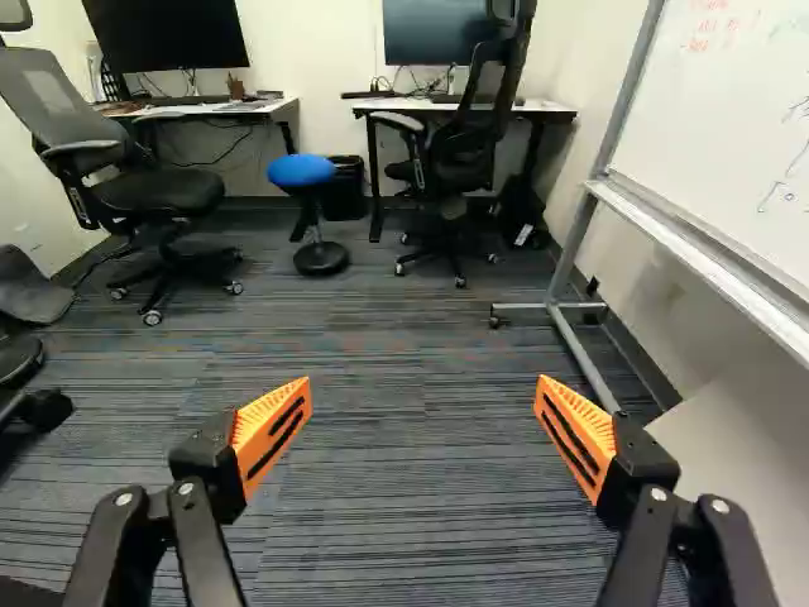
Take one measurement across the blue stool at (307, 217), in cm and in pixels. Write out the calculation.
Physical span ≈ 60.5 cm
Opposite edges: (298, 155), (317, 274)
Span in pixels = sqrt((317 - 298)^2 + (274 - 155)^2) = 121 px
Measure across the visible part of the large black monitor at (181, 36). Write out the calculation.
Physical span ≈ 80.0 cm
Opposite edges: (96, 36), (242, 36)
Span in pixels = 242 - 96 = 146 px
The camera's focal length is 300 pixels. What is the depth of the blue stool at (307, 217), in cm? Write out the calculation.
Depth = focal length * physical span / span in pixels = 300 * 60.5 / 121 = 150.0 cm
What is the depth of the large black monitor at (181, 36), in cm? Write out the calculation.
Depth = focal length * physical span / span in pixels = 300 * 80.0 / 146 = 164.4 cm
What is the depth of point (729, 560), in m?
0.081
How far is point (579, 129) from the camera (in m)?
1.649
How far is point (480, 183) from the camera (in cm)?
151.0
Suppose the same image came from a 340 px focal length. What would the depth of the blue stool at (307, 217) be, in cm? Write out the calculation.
Depth = focal length * physical span / span in pixels = 340 * 60.5 / 121 = 170.0 cm
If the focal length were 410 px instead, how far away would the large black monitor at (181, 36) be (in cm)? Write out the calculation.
Depth = focal length * physical span / span in pixels = 410 * 80.0 / 146 = 224.7 cm
